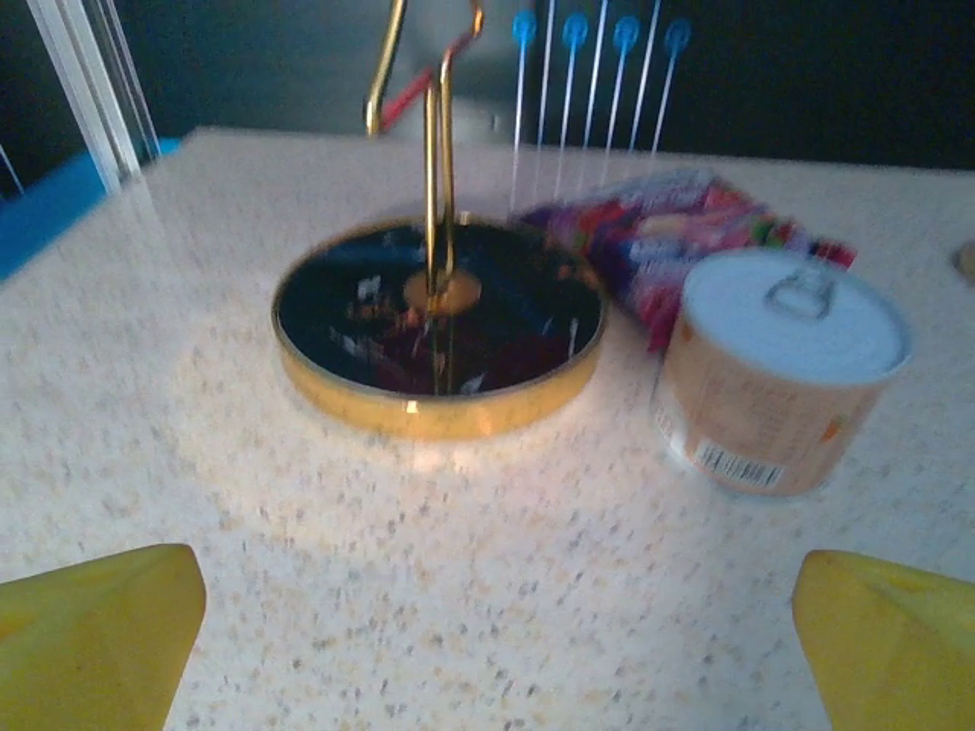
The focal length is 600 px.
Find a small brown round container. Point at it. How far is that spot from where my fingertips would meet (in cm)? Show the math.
Where the fingertips would meet: at (495, 582), depth ≈ 9.3 cm
Small brown round container: at (786, 349), depth ≈ 18.9 cm
Forward = object depth - fingertip depth = 18.9 - 9.3 = 9.6 cm
Right of the fingertips ≈ 9.5 cm
Down from the fingertips ≈ -3.9 cm
Total distance = √(forward² + right² + down²) = √(9.6² + 9.5² + (-3.9)²) = 14.1 cm
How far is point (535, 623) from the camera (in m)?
0.180
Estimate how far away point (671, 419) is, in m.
0.227
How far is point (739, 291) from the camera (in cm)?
21.3
